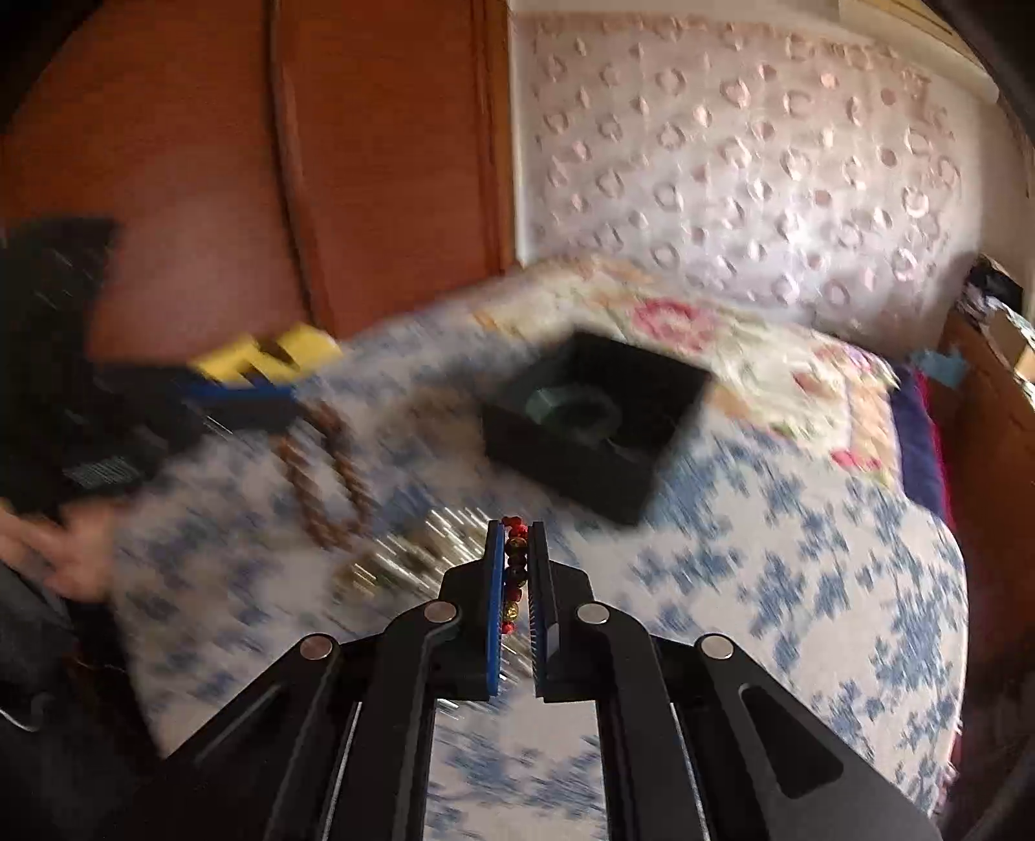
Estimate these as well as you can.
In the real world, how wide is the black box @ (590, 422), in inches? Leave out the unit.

5.0

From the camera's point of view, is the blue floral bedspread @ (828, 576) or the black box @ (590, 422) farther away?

black box

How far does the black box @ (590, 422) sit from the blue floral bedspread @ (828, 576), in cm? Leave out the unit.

21.7

